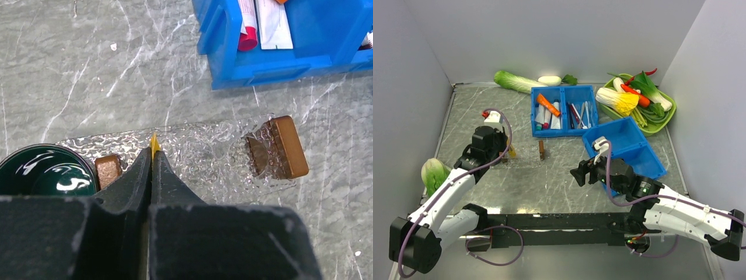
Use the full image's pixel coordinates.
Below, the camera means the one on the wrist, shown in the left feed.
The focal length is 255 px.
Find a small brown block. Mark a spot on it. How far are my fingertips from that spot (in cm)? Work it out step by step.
Where the fingertips would meet: at (154, 156), depth ~ 14.9 cm
Small brown block: at (109, 168), depth ~ 21.5 cm
Forward = object depth - fingertip depth = 21.5 - 14.9 = 6.6 cm
Right of the fingertips ~ -4.2 cm
Down from the fingertips ~ 1.9 cm
Straight-line distance = sqrt(forward**2 + right**2 + down**2) = sqrt(6.6**2 + (-4.2)**2 + 1.9**2) = 8.1 cm
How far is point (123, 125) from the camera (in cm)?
31.0
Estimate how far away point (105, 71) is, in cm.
32.3
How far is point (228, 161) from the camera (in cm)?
31.3
